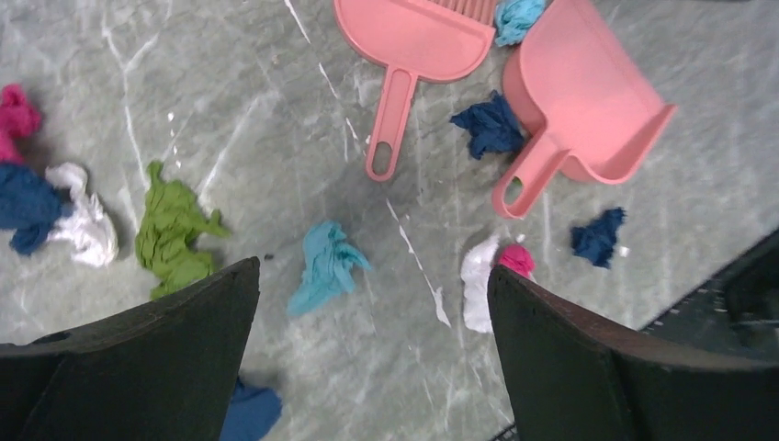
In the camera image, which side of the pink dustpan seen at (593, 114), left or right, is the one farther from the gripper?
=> right
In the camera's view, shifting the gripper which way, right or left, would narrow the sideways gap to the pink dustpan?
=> right
